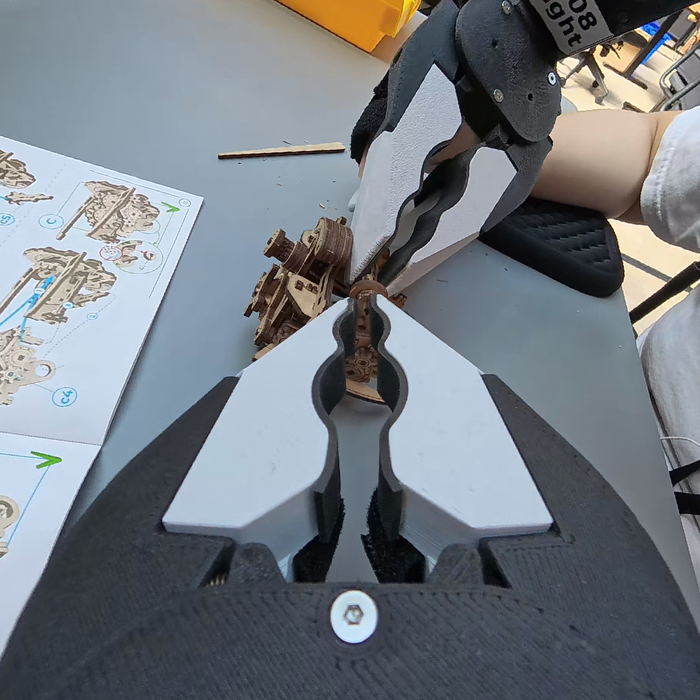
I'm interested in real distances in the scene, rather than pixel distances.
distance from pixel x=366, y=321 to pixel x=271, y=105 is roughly 25.6 cm
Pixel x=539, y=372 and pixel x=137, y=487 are 25.5 cm apart.
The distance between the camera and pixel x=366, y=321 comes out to 15.6 cm.
